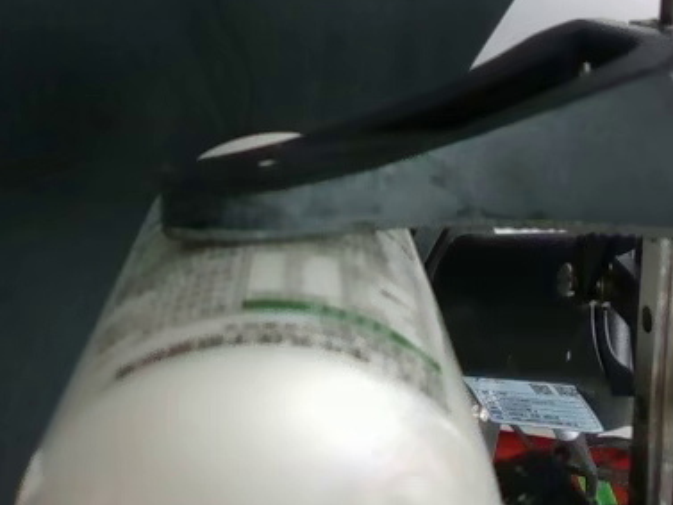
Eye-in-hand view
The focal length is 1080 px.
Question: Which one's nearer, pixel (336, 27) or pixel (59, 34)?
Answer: Pixel (59, 34)

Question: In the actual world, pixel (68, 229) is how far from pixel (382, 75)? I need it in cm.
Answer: Approximately 16 centimeters

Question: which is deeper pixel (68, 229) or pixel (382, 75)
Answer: Pixel (382, 75)

